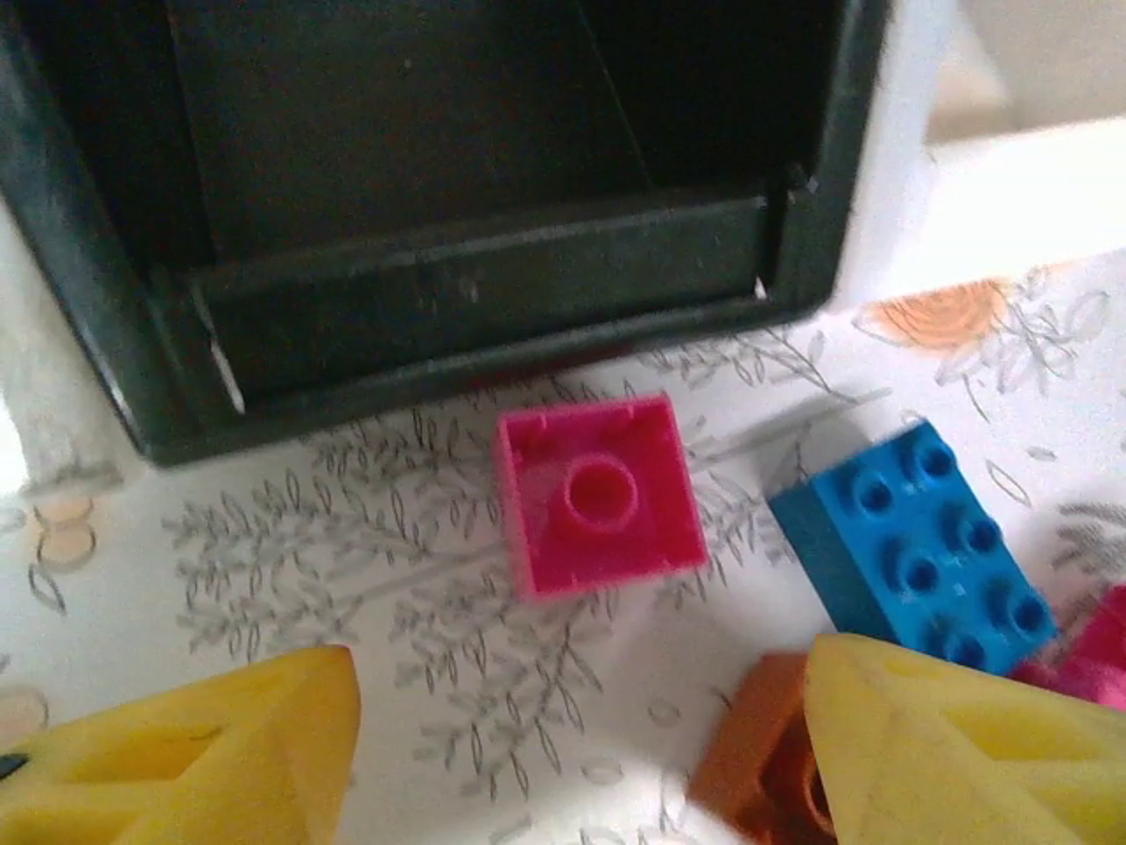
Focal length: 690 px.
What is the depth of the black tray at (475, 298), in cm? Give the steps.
Real span ≈ 12.0 cm
Edges: (23, 233), (845, 233)
Span in pixels = 845 - 23 = 822 px
Depth = focal length * real span / span in pixels = 690 * 12.0 / 822 = 10.1 cm
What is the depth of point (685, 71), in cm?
13.9
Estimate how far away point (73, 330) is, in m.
0.085
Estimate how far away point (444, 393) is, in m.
0.113
